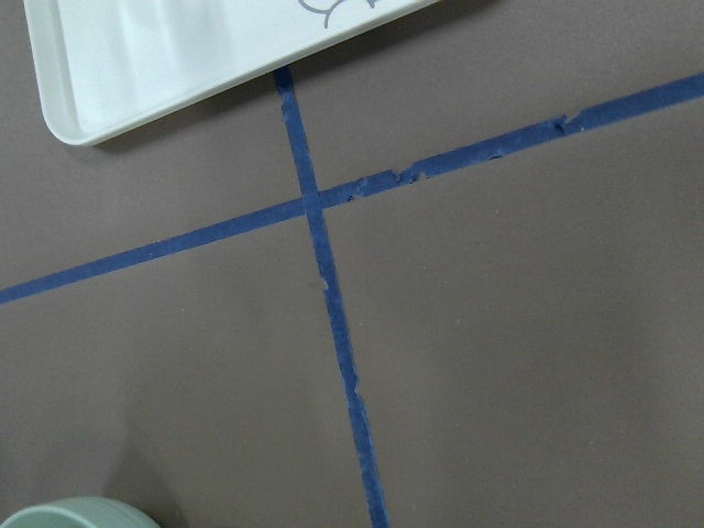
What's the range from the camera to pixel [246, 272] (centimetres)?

29.6cm.

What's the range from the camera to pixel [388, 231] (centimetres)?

26.5cm.

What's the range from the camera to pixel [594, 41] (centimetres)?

23.0cm.

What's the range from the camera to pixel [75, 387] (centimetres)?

34.5cm.

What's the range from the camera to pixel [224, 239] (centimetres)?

30.0cm.

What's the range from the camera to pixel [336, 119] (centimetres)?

27.4cm.

